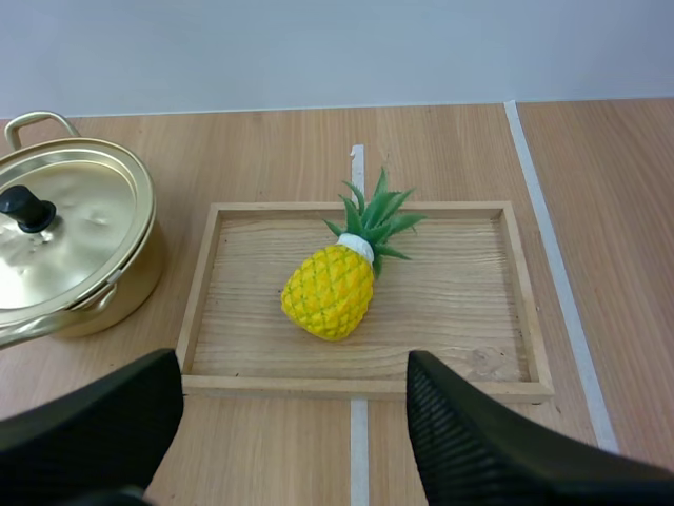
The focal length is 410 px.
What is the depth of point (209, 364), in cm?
30.5
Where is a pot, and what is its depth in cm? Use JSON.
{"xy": [82, 245], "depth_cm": 29.0}
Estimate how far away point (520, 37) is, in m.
0.38
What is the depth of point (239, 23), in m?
0.37
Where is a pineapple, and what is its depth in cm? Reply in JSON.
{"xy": [326, 297], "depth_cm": 26.6}
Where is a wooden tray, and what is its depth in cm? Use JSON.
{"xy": [457, 303], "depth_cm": 31.8}
